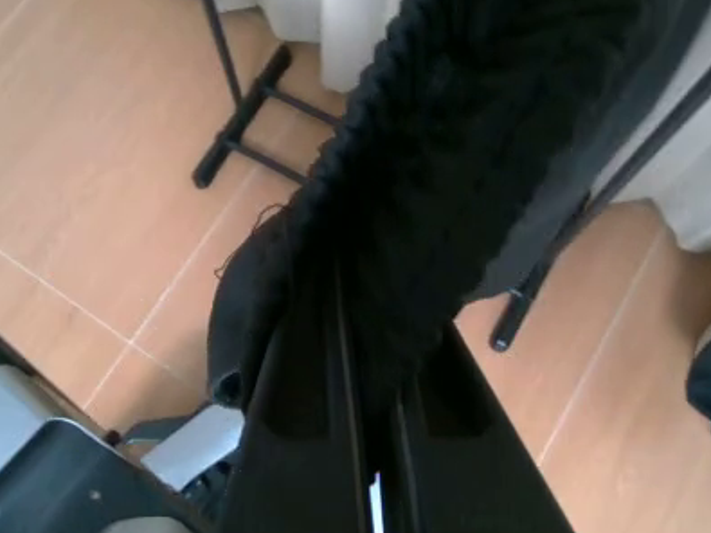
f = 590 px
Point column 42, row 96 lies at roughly 1.43 metres from the camera.
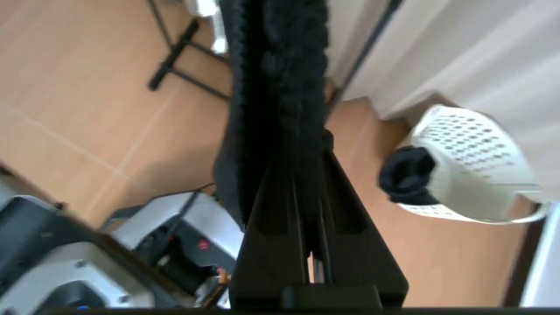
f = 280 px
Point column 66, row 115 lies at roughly 1.22 metres from the camera.
